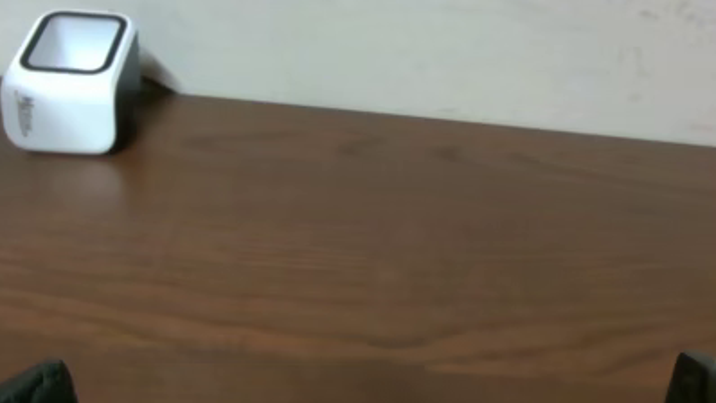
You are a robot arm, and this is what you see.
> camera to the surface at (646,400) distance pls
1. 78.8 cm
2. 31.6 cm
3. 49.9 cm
2. 31.6 cm
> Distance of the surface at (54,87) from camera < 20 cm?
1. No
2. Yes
1. No
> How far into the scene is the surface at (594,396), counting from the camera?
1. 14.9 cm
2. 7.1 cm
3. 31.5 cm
3. 31.5 cm
